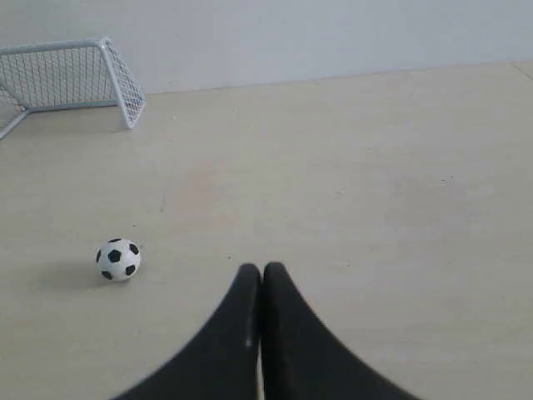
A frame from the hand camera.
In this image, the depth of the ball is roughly 34 cm.
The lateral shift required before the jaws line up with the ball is 12 cm left.
